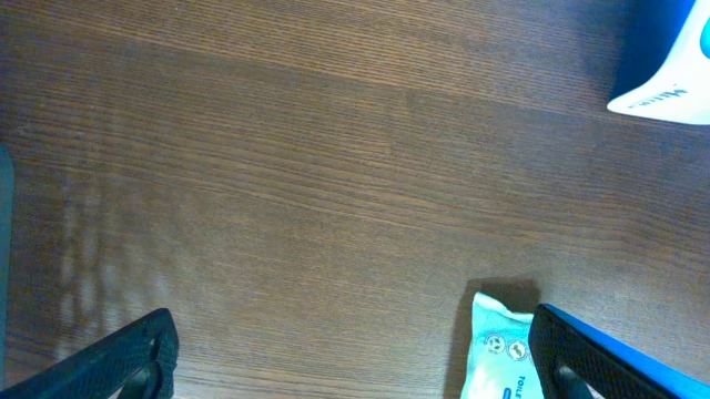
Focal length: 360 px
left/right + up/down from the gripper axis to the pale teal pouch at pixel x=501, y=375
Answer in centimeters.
11 right, 16 down

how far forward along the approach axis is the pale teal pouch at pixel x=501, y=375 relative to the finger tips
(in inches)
4

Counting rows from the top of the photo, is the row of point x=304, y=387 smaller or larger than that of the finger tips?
larger

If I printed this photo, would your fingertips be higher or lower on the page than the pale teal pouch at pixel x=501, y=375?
higher

